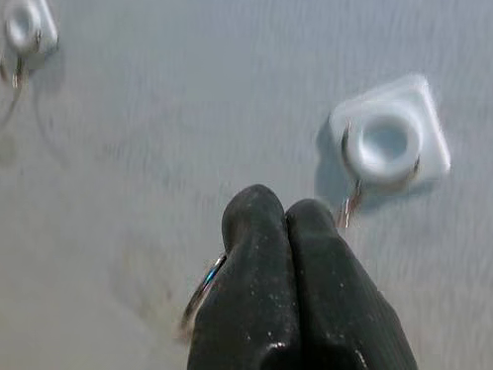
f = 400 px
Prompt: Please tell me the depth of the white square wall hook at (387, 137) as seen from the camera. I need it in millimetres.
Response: 159 millimetres.

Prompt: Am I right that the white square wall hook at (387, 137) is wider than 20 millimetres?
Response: yes

